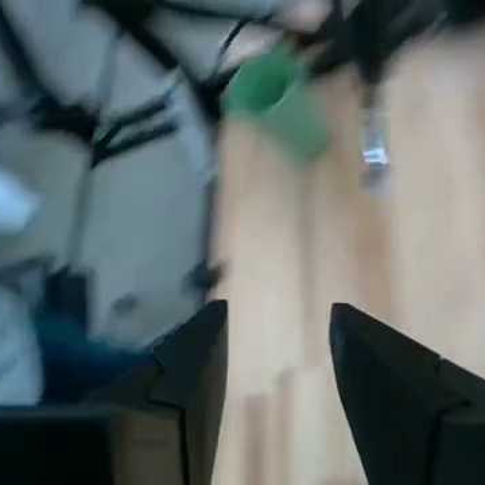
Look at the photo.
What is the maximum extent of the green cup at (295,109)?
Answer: 125mm
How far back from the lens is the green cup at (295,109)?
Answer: 466mm
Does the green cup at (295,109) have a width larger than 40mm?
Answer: yes
